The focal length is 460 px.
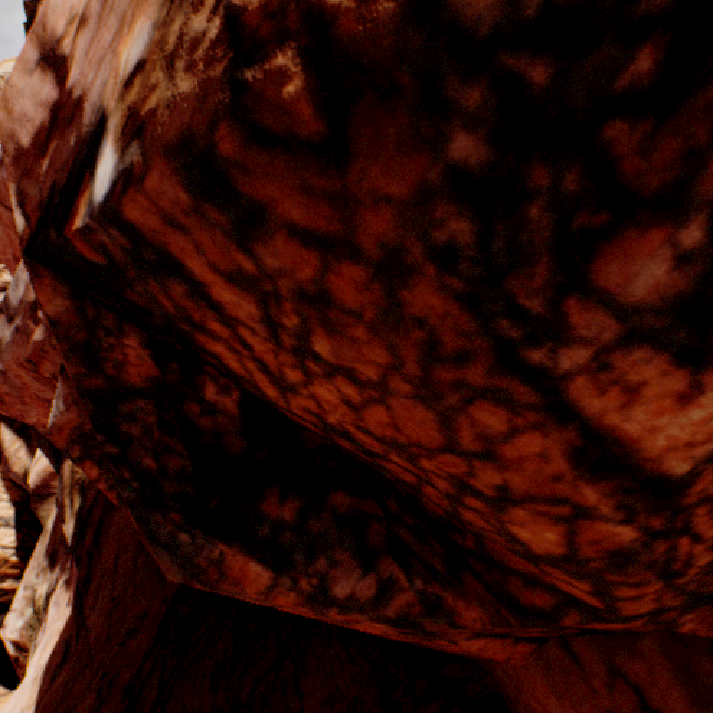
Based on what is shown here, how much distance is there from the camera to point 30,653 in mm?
19611

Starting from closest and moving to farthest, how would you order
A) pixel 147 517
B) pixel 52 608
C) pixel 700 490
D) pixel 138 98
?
pixel 700 490, pixel 138 98, pixel 147 517, pixel 52 608

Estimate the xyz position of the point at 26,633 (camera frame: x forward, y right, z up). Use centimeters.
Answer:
(2037, -1347, -1142)

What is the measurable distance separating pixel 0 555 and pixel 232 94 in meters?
35.0

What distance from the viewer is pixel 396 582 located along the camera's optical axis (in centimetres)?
516

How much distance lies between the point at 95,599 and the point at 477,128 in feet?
50.4

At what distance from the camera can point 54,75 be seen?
4319mm

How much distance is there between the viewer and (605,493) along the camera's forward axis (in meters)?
2.89

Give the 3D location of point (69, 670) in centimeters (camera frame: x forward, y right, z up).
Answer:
(1271, -735, -815)

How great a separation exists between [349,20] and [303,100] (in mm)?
362

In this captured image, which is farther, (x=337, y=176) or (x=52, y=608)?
(x=52, y=608)

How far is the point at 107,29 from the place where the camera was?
141 inches

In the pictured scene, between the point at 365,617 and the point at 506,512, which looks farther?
the point at 365,617

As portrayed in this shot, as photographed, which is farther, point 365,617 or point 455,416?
point 365,617

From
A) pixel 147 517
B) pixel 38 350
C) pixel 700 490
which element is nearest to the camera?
pixel 700 490

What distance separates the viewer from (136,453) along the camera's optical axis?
216 inches

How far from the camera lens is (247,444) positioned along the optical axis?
5.17 metres

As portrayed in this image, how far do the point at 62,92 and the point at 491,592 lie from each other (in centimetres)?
597

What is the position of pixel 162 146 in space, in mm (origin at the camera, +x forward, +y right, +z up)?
(2649, -1062, 1166)

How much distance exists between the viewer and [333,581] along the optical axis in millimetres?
5145

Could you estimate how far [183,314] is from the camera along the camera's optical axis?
3.93 metres

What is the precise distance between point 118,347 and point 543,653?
5.83 meters

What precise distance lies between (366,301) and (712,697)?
15.6ft
